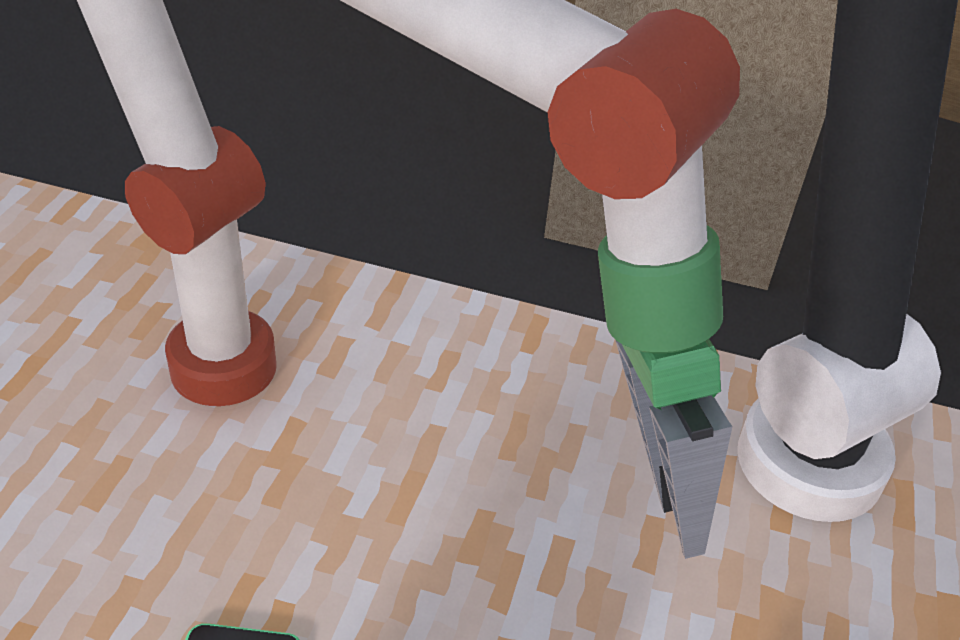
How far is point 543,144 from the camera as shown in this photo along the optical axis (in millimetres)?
2723

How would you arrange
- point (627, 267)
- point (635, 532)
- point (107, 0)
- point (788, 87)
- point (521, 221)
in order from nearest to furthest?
point (627, 267) → point (107, 0) → point (635, 532) → point (788, 87) → point (521, 221)

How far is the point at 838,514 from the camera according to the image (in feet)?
2.38

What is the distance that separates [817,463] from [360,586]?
1.074ft

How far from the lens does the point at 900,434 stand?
80.0 centimetres

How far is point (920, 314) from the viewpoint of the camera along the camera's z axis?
2.31 m

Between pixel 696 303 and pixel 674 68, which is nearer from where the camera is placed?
pixel 674 68

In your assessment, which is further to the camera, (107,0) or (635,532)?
(635,532)

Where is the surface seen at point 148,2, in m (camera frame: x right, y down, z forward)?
(-0.196, -0.188, 0.610)

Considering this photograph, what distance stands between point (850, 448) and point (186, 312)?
0.48 m

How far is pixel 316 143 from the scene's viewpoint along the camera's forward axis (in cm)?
266.1

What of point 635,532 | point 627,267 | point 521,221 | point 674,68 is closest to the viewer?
point 674,68

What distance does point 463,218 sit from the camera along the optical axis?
2.47 m

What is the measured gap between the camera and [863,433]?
0.67 metres

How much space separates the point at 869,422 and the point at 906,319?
0.08m

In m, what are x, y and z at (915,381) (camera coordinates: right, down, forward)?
(0.288, 0.041, 0.681)

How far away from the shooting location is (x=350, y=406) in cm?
78.6

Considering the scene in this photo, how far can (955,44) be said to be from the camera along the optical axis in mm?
2815

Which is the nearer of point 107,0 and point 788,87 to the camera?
point 107,0

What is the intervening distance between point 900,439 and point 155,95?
1.953ft

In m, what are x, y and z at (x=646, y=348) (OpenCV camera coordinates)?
(0.081, 0.014, 0.498)

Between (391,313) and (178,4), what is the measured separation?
2638 mm

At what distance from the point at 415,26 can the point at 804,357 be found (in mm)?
349
